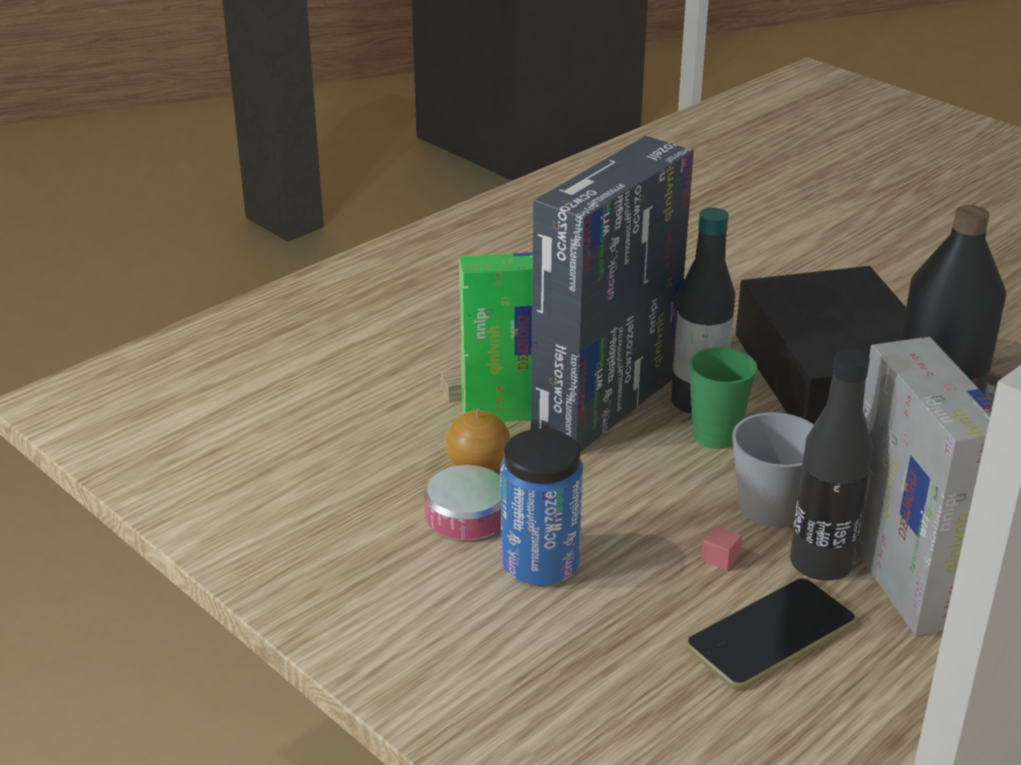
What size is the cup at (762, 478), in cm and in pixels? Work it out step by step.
True span ≈ 11.1 cm
Endpoints: (754, 522), (775, 413)
Span in pixels = √((775 - 754)² + (522 - 413)²) = 111 px
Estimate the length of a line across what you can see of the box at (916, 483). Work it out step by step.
True span ≈ 24.6 cm
Endpoints: (898, 610), (936, 344)
Span in pixels = √((936 - 898)² + (610 - 344)²) = 269 px
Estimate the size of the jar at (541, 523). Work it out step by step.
True span ≈ 14.7 cm
Endpoints: (541, 428), (541, 585)
Span in pixels = 585 - 428 = 157 px
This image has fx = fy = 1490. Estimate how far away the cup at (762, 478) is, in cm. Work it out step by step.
Distance from the camera = focal length × true span / span in pixels = 1490 × 11.1 / 111 = 149.0 cm
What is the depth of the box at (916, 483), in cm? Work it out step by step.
Distance from the camera = focal length × true span / span in pixels = 1490 × 24.6 / 269 = 136.3 cm
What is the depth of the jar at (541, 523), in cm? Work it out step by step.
Distance from the camera = focal length × true span / span in pixels = 1490 × 14.7 / 157 = 139.5 cm
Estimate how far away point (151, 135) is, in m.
3.94
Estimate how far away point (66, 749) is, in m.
2.15
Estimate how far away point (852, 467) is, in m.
1.33
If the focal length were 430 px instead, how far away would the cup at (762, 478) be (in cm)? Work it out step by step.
Distance from the camera = focal length × true span / span in pixels = 430 × 11.1 / 111 = 43.0 cm
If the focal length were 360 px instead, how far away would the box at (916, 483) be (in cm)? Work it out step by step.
Distance from the camera = focal length × true span / span in pixels = 360 × 24.6 / 269 = 32.9 cm
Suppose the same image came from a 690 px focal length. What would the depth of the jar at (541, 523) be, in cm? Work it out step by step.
Distance from the camera = focal length × true span / span in pixels = 690 × 14.7 / 157 = 64.6 cm
